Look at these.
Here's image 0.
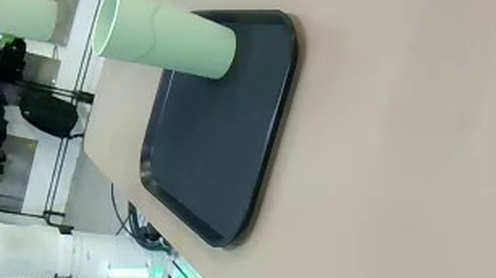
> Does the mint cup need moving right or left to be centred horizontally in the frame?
right
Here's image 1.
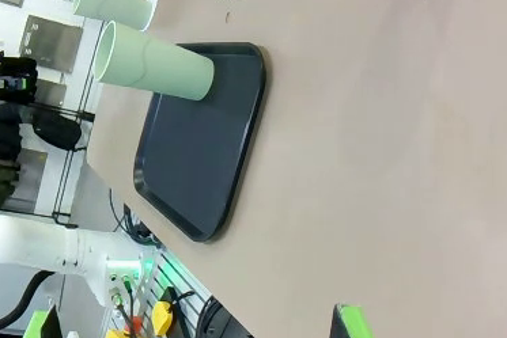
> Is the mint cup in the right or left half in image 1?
left
